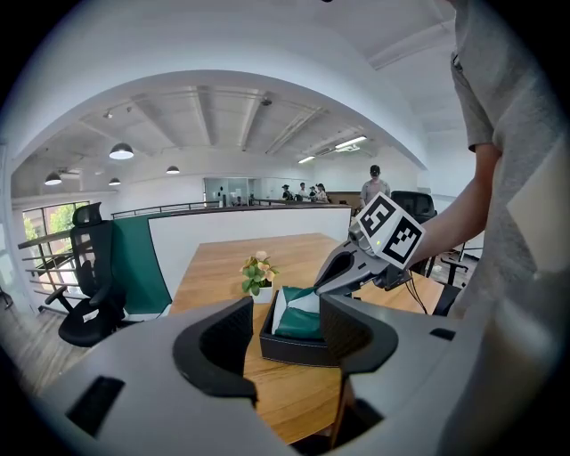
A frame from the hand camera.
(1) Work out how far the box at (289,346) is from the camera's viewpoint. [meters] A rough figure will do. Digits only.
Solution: 0.2
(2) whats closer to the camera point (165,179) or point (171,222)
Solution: point (171,222)
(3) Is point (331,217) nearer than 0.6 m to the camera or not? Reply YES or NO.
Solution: NO
